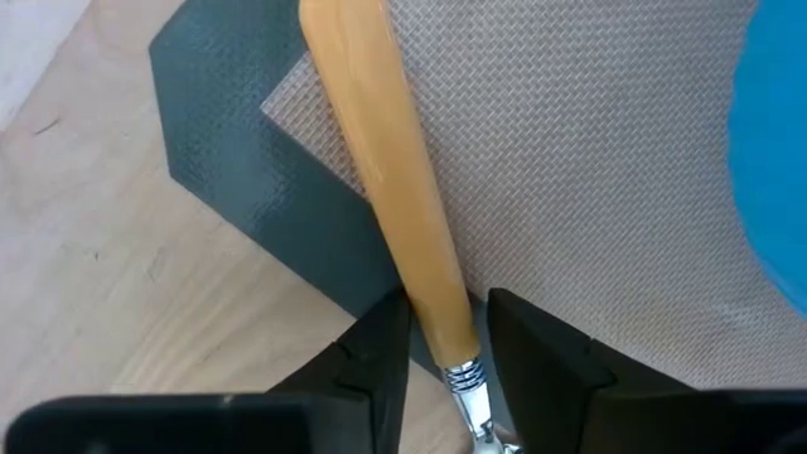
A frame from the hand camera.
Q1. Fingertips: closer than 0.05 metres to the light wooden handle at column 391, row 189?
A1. yes

